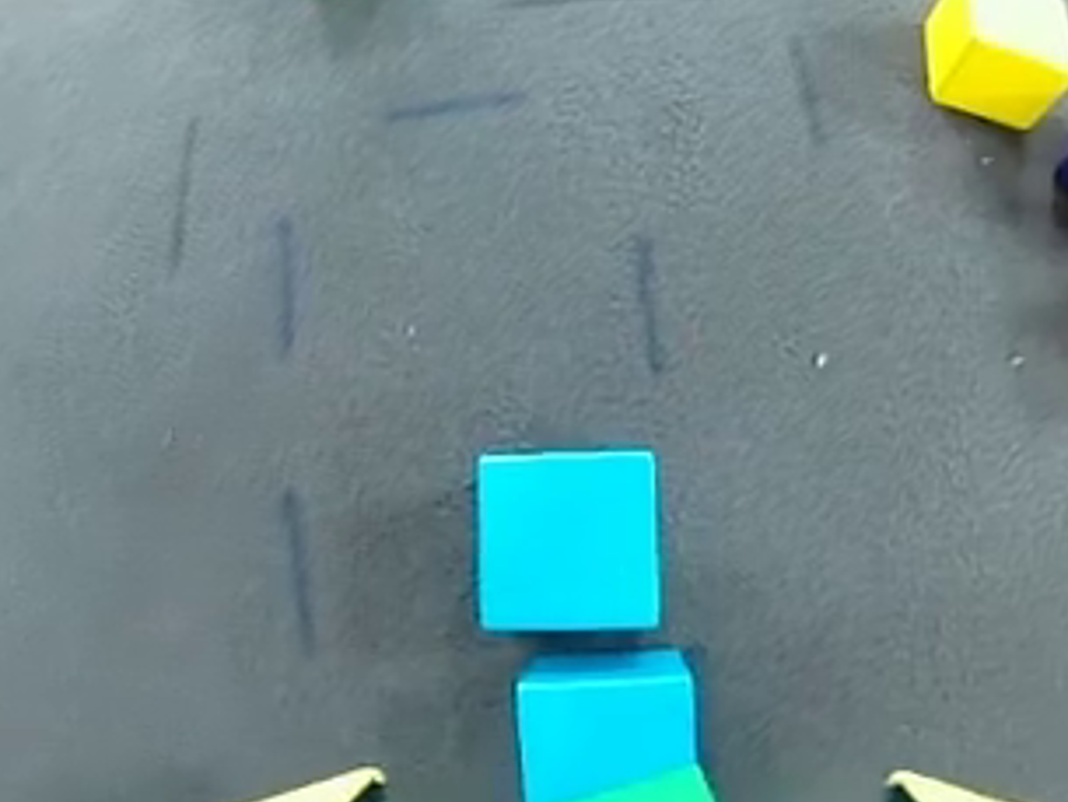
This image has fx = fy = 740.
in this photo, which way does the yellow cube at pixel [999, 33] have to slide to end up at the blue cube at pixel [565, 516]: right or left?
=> Left
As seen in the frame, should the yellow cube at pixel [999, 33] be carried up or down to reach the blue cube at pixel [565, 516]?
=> Down
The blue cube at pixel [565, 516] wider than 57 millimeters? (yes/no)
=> No
